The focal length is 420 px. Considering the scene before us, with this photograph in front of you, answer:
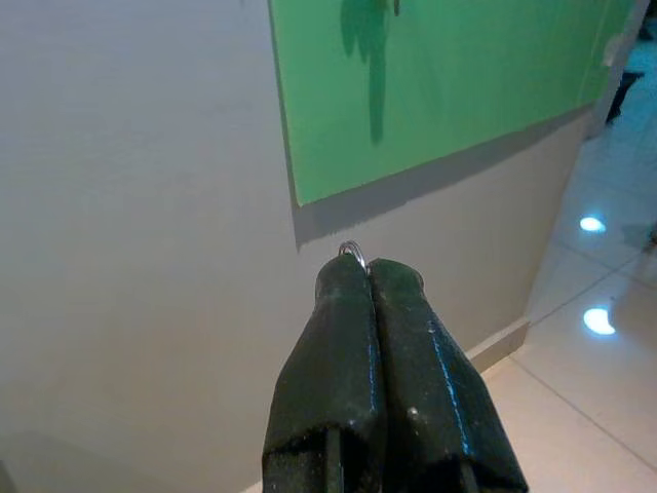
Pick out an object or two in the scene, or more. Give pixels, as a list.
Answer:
- key ring (351, 251)

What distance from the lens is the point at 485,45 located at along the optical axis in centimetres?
48.3

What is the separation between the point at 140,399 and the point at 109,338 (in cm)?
10.1

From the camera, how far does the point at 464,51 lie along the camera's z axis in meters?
0.47

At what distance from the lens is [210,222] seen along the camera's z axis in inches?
16.17

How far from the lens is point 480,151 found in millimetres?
598

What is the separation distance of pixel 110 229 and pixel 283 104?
0.19 metres

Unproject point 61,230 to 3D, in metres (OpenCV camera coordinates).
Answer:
(-0.221, -0.012, 0.339)

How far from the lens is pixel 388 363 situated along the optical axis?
2.50 inches

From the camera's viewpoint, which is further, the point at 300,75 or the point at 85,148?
the point at 300,75

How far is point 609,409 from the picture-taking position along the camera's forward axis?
0.89 metres

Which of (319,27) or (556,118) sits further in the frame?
(556,118)

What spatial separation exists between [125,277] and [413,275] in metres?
0.37

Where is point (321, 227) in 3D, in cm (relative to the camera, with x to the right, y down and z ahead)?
(-1.2, -2.1, 49.1)

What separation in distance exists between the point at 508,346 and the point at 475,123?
0.63 meters

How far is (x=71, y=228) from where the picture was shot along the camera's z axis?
0.34 metres

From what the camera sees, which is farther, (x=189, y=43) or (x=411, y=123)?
(x=411, y=123)

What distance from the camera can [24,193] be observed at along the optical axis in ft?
1.02
